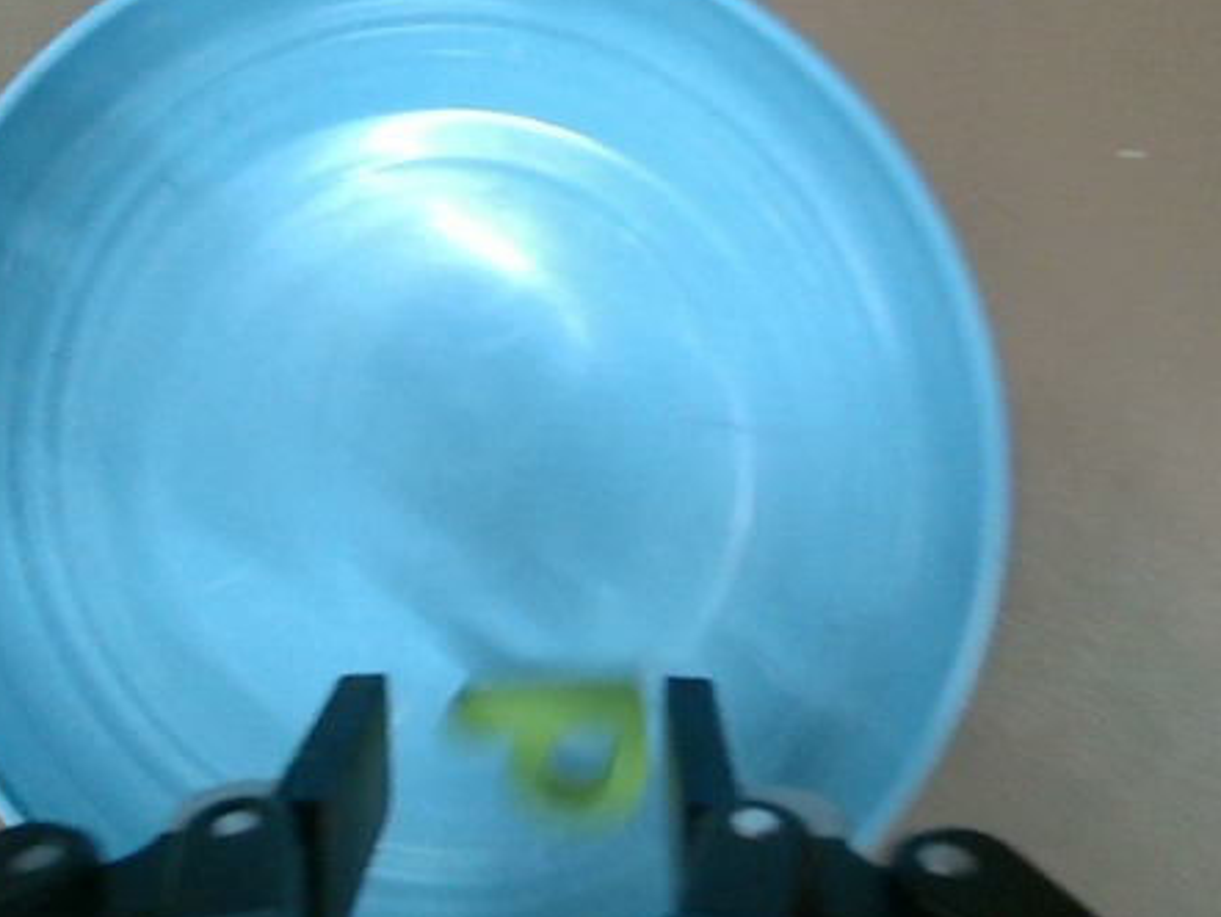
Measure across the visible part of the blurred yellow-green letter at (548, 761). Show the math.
Actual span ≈ 2.8 cm
Edges: (548, 678), (548, 818)
Span in pixels = 818 − 678 = 140 px
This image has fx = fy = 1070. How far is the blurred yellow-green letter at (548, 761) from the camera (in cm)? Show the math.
Depth = focal length × actual span / span in pixels = 1070 × 2.8 / 140 = 21.4 cm
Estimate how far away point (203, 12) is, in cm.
18.7
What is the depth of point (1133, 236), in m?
0.200
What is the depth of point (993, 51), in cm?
19.9
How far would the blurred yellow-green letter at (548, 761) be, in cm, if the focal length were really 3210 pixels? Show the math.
Depth = focal length × actual span / span in pixels = 3210 × 2.8 / 140 = 64.2 cm
